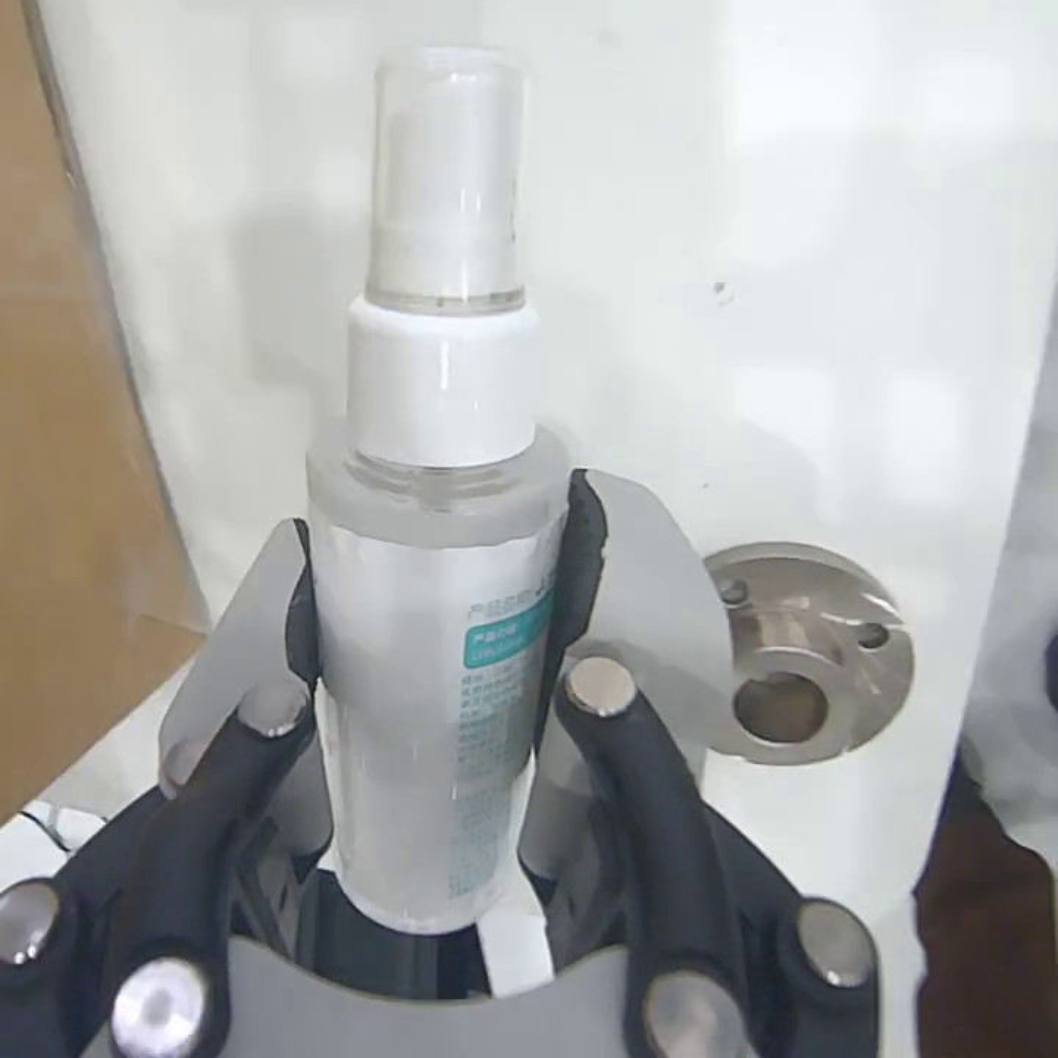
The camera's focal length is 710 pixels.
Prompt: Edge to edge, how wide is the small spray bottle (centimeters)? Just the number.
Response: 3.5

